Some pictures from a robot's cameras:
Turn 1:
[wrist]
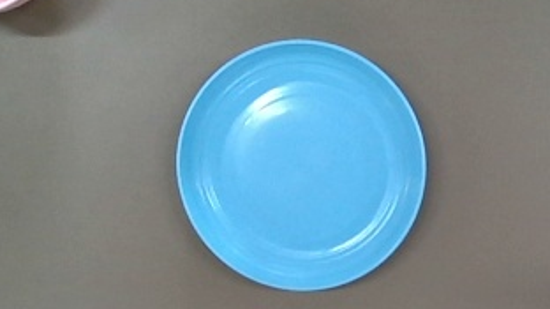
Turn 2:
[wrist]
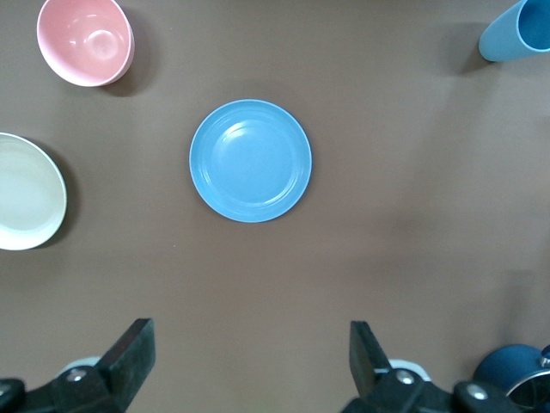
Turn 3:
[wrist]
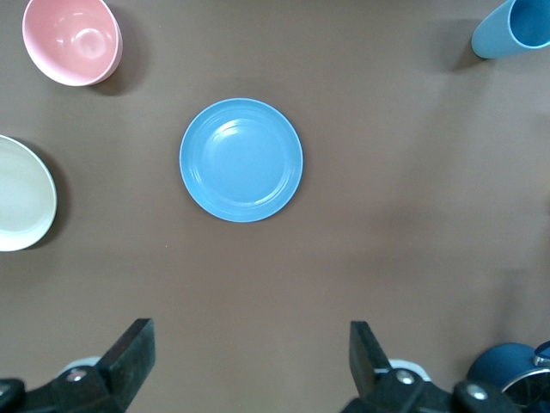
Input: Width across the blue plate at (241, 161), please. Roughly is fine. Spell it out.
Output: twenty centimetres
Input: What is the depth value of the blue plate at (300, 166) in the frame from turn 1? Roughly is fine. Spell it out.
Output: fifty-six centimetres
